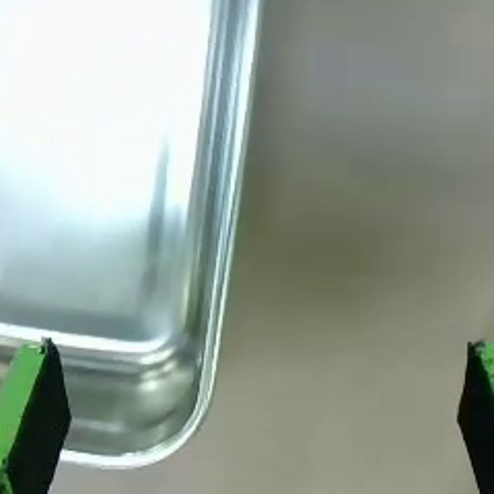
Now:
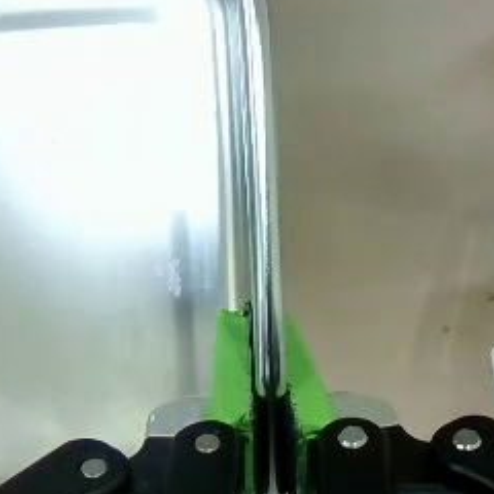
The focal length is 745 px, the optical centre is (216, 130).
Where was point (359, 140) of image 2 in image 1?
[426, 107]
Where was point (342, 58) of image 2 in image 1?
out of view
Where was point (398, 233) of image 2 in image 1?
[464, 230]
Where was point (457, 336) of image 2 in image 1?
out of view
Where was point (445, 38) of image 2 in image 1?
out of view
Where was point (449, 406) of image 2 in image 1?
out of view
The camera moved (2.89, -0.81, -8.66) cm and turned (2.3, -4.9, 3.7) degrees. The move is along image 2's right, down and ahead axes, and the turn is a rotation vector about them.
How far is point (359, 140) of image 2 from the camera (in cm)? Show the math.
Same point in image 1: (426, 107)
Lens distortion: too large to triangulate
Depth: about 32.7 cm
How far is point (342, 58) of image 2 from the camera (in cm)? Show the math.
Same point in image 1: out of view, so can't triangulate
Depth: about 32.5 cm
